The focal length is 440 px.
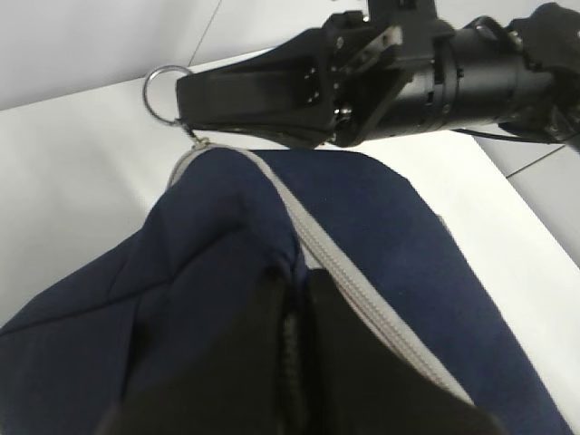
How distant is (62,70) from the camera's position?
14.73 inches

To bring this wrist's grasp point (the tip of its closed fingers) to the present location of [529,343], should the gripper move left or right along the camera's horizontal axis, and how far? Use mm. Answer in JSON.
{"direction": "right", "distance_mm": 282}

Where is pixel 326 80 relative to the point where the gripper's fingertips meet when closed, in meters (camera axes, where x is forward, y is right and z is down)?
(0.082, 0.014, -0.087)

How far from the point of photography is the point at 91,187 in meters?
0.361

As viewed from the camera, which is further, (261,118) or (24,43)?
(24,43)

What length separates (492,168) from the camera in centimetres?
71.5

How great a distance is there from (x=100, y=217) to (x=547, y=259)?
614 millimetres

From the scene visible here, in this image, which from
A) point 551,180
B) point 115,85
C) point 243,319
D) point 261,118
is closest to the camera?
point 243,319

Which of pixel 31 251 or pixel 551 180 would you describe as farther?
pixel 551 180

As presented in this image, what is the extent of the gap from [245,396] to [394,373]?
0.024m

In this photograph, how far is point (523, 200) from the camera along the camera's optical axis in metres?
0.713

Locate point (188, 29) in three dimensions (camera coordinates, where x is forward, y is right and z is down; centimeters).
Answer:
(44.3, -10.1, -17.1)

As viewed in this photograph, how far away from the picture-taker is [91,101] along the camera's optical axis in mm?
401

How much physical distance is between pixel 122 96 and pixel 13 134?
104mm

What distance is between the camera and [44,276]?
31.0 centimetres

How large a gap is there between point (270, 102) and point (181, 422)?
0.542 feet

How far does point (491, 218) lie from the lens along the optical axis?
636 mm

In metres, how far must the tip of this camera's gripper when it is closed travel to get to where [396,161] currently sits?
0.496

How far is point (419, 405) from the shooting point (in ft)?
0.196

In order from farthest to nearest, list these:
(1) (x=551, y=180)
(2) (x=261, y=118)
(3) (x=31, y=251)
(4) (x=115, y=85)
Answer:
(1) (x=551, y=180) > (4) (x=115, y=85) > (3) (x=31, y=251) > (2) (x=261, y=118)

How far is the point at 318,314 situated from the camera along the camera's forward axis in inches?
3.60

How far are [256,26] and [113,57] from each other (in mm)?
184

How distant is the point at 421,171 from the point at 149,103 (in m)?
0.364

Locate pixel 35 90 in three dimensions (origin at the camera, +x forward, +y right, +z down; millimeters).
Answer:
(372, -210, -93)

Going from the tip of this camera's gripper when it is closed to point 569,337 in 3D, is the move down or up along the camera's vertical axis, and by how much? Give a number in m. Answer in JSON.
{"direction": "down", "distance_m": 0.143}

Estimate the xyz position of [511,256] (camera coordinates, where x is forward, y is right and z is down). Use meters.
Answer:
(0.613, 0.302, 0.074)

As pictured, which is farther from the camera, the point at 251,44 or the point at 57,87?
the point at 251,44
